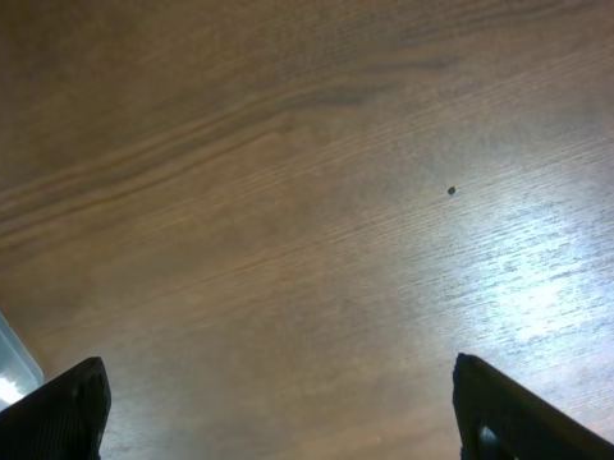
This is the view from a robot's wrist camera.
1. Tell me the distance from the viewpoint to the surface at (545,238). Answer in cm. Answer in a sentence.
The depth of the surface at (545,238) is 27.3 centimetres.
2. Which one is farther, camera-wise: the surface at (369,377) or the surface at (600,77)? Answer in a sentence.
Of the pair the surface at (369,377) and the surface at (600,77), the one farther out is the surface at (369,377).
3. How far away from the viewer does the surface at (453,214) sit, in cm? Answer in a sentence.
In camera coordinates, the surface at (453,214) has a depth of 26.6 centimetres.
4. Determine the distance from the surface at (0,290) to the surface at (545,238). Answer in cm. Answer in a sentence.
A string stretched from the surface at (0,290) to the surface at (545,238) would measure 36.5 centimetres.
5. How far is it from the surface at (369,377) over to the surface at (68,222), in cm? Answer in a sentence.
Measured point to point, the surface at (369,377) and the surface at (68,222) are 23.2 centimetres apart.
